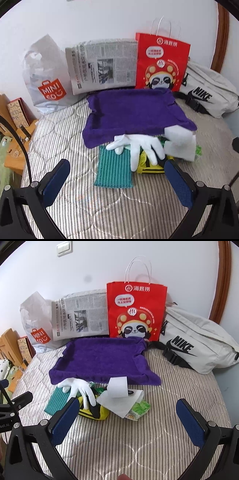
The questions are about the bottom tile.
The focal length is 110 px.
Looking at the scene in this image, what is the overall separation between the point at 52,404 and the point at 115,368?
25.5cm

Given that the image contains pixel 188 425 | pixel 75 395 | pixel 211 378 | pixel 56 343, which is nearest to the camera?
pixel 188 425

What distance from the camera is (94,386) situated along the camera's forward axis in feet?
1.176

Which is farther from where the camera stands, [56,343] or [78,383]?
[56,343]

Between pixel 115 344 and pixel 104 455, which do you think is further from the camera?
pixel 115 344

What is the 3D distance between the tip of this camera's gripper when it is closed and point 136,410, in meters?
0.159

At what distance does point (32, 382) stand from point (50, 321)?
11.06 inches

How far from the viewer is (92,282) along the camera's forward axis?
1.414 ft

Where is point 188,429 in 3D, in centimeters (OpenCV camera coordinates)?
(5.8, 5.9, 7.0)

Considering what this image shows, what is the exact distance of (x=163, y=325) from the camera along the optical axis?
17.17 inches

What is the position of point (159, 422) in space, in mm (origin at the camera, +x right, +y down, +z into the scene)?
(108, 170, 261)

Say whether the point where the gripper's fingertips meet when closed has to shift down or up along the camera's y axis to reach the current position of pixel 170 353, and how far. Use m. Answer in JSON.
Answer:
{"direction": "up", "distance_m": 0.071}

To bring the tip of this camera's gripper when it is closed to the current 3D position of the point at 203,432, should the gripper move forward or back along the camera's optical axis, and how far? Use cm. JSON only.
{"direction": "back", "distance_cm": 7.7}

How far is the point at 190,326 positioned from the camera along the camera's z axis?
36.2 cm

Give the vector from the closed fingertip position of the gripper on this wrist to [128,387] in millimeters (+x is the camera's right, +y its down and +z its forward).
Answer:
(18, 43, 225)

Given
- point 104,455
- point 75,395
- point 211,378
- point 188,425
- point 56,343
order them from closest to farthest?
point 188,425 → point 104,455 → point 75,395 → point 211,378 → point 56,343

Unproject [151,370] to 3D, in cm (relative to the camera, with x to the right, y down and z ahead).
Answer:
(11.8, 3.5, 40.3)

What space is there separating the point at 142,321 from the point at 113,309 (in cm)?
13.1

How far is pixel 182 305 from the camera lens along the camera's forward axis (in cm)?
46.7

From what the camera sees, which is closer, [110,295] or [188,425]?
[188,425]

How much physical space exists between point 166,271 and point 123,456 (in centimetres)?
69.6

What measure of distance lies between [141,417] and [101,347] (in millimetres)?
339

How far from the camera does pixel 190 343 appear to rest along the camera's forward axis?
0.357m

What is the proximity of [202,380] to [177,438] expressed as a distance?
254 mm

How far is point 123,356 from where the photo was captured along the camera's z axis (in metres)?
0.452

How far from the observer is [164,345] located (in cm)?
46.6
